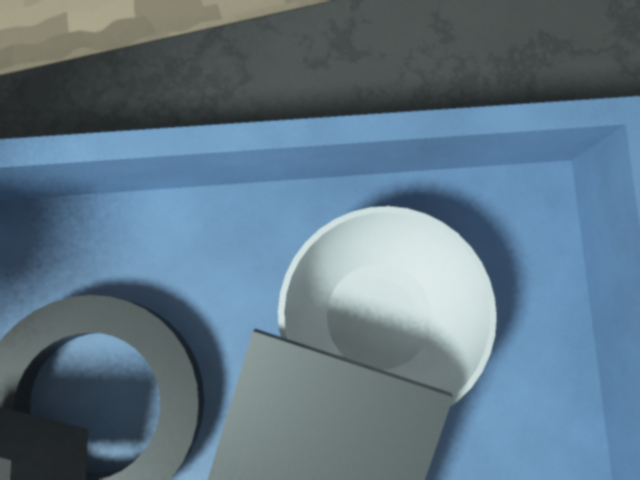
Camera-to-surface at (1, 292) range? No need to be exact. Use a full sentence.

Measured from the camera, the surface at (1, 292) is 41 cm away.

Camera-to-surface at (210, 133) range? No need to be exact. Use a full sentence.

Measured from the camera, the surface at (210, 133) is 35 cm away.

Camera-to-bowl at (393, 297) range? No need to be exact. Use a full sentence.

Measured from the camera, the bowl at (393, 297) is 41 cm away.

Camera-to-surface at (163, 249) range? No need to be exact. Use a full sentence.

Measured from the camera, the surface at (163, 249) is 41 cm away.

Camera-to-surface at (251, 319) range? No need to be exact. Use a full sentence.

Measured from the camera, the surface at (251, 319) is 41 cm away.

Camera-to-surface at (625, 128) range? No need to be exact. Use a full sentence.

Measured from the camera, the surface at (625, 128) is 36 cm away.

